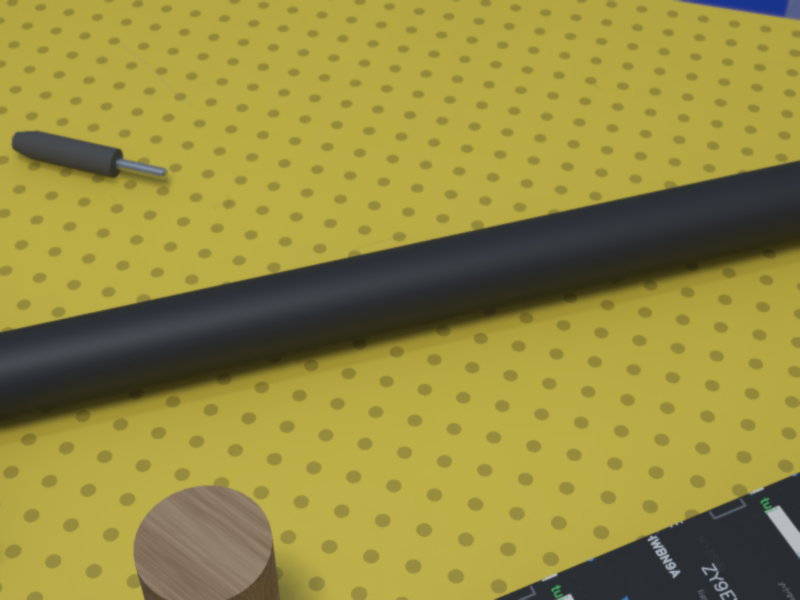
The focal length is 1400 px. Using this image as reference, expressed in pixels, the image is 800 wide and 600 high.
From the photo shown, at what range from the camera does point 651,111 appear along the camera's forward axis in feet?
1.611

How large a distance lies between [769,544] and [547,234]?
0.114 m

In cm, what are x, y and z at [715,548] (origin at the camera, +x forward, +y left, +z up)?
(35.3, -8.0, -6.3)

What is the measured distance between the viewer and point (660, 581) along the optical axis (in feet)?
1.138

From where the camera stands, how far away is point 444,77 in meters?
0.503

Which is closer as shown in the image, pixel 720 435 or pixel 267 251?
pixel 720 435

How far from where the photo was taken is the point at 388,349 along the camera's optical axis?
420 millimetres

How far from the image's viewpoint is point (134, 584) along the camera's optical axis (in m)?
0.367

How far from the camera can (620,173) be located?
470 mm

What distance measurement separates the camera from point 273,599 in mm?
322

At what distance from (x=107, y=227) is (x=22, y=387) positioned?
8.3 cm

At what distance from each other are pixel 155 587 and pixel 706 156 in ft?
0.848

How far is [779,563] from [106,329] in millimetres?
191

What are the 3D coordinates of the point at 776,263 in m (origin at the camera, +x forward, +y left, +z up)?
(0.443, -0.120, 0.012)

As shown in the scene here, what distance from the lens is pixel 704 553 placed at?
352 mm

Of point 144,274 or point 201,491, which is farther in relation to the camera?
point 144,274

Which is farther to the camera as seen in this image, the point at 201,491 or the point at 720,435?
the point at 720,435
